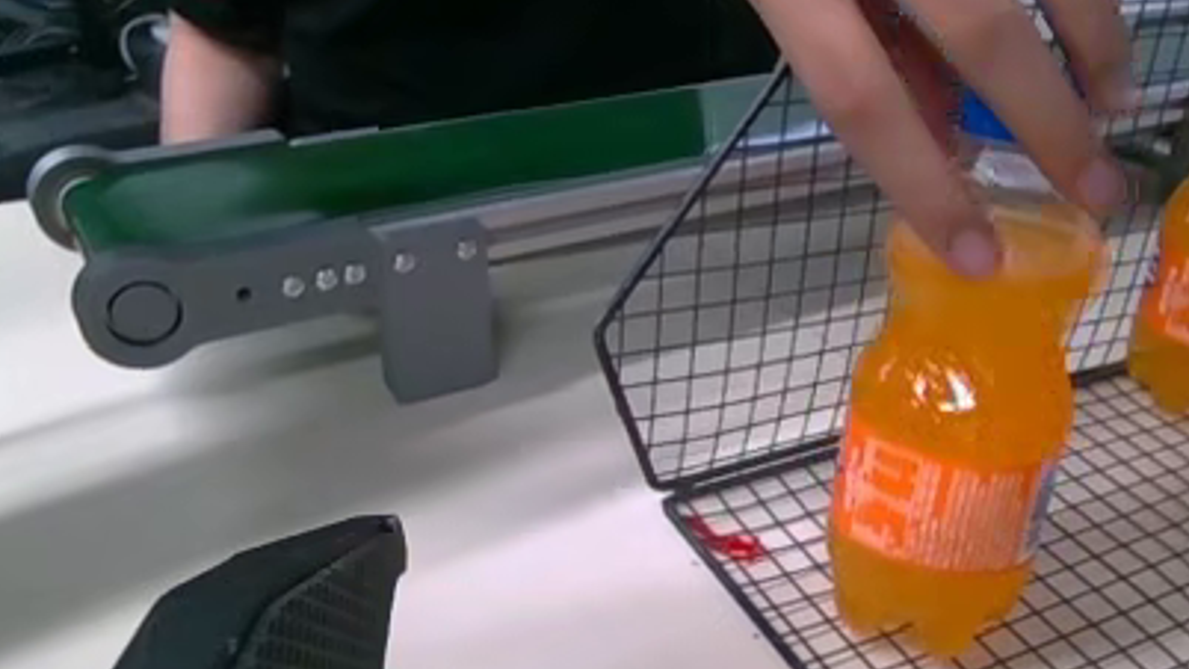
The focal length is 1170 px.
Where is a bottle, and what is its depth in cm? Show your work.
Position in the image: (947, 475)
Opposite edges: (862, 354), (1071, 406)
Apparent span = √((1071 - 862)² + (406 - 354)²) = 215 px
Real span ≈ 5.8 cm
Distance from the camera = focal length × real span / apparent span = 1170 × 5.8 / 215 = 31.6 cm
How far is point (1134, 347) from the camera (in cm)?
47.2
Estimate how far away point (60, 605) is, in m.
0.38
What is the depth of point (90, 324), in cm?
37.5
